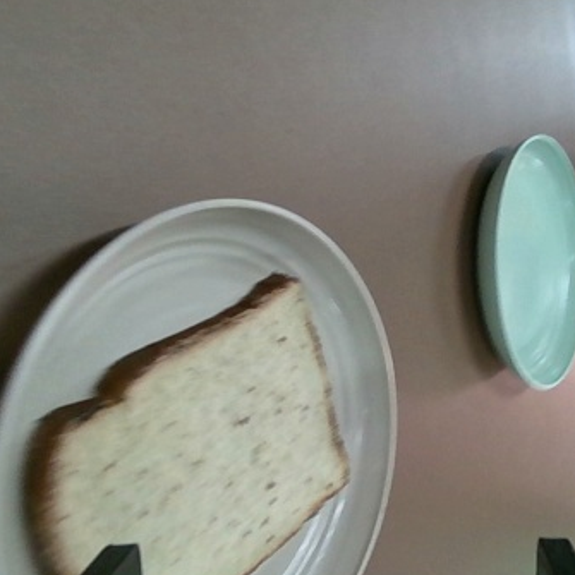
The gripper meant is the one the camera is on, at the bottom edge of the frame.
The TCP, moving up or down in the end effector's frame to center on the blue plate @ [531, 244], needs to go 7.7 cm up.
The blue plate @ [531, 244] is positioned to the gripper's right.
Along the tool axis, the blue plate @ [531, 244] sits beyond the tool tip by 40.6 cm.
